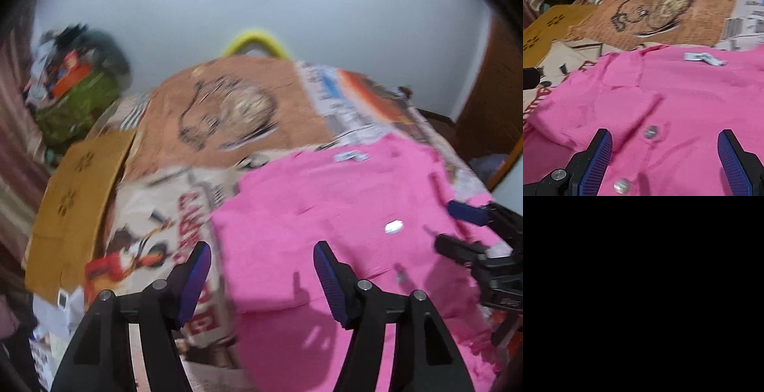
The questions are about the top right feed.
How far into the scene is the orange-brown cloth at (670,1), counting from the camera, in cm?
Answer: 46.3 centimeters
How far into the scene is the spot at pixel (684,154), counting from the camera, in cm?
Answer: 16.8 centimeters
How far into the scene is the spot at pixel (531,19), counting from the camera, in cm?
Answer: 144.6 centimeters
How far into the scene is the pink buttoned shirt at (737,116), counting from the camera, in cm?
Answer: 18.2 centimeters
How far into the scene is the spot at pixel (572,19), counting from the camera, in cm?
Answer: 67.6 centimeters
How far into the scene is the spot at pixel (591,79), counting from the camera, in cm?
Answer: 32.1 centimeters
